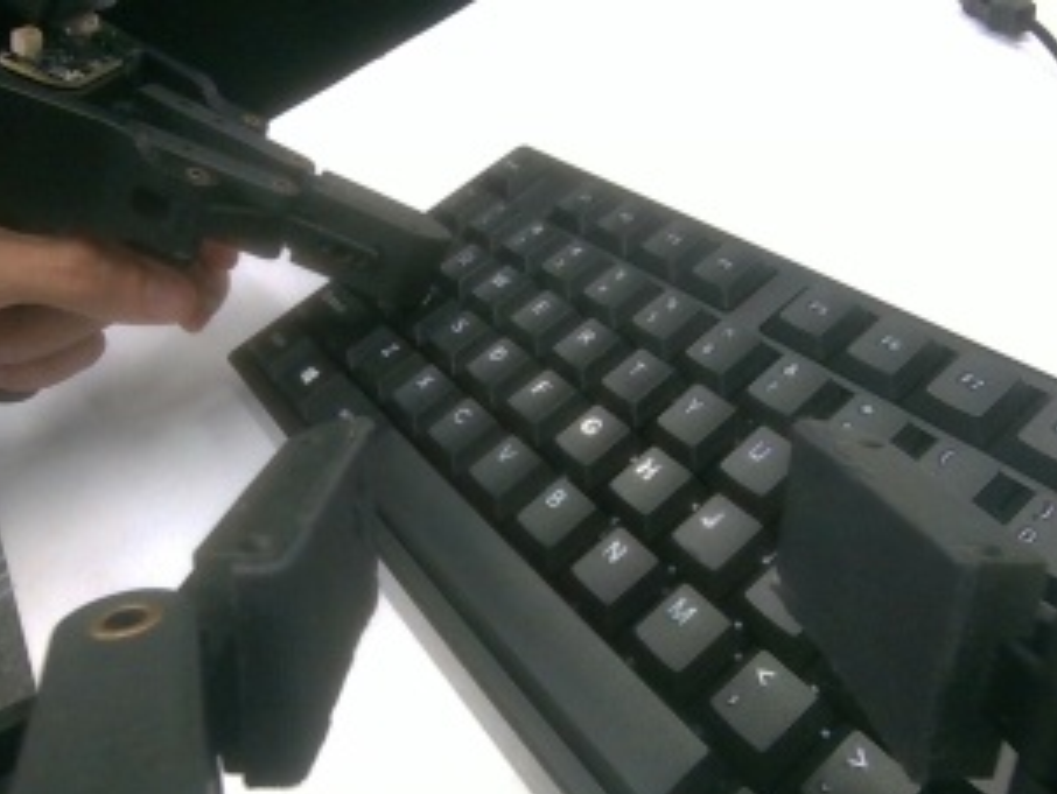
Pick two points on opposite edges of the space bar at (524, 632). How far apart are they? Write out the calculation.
Actual size ~ 1.7 cm
Edge pixels: (499, 657), (559, 599)
Apparent size = sqrt((559 - 499)**2 + (657 - 599)**2) = 83 px
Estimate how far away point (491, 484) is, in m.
0.175
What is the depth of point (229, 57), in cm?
44.7
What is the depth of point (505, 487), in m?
0.174
